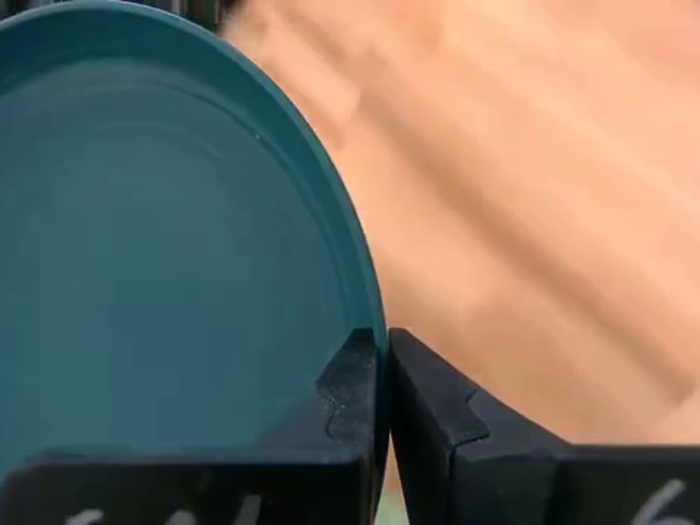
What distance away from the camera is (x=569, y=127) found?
432 mm

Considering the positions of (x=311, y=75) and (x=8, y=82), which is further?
(x=311, y=75)

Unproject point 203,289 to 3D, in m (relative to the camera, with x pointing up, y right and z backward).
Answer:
(-0.008, -0.042, -0.135)

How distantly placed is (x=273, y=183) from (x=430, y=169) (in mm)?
386

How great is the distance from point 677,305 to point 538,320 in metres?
0.099

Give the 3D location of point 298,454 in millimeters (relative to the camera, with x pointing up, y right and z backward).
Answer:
(-14, -4, -35)

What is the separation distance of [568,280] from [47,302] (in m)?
0.378

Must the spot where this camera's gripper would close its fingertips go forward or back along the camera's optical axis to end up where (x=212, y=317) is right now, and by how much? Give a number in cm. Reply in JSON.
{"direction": "forward", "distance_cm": 2.5}

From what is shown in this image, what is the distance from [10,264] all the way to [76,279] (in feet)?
0.087

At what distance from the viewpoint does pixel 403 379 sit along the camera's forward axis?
0.272 ft

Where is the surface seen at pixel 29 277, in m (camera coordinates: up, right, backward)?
(-0.005, -0.103, -0.149)

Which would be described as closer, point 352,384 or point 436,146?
point 352,384

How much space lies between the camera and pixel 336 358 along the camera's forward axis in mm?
87

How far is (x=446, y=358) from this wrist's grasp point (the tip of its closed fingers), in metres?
0.343

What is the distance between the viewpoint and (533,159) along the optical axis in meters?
0.441

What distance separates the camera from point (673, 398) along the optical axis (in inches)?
13.72

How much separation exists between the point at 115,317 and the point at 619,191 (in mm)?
399

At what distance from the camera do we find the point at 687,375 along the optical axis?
34.8cm

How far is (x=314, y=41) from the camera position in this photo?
61.8 cm

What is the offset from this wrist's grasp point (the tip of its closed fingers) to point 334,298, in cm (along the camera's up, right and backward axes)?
(1.0, -1.2, -1.0)

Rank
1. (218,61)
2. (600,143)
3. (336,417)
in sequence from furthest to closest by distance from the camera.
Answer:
1. (600,143)
2. (218,61)
3. (336,417)

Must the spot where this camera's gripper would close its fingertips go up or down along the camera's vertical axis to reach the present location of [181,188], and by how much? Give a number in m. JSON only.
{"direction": "up", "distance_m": 0.040}

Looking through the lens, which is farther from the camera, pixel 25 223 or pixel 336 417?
pixel 25 223

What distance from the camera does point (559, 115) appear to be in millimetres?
439

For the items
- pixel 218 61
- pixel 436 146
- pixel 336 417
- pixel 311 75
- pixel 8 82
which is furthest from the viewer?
pixel 311 75

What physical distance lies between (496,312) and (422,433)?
1.216ft

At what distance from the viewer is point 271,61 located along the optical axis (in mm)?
650
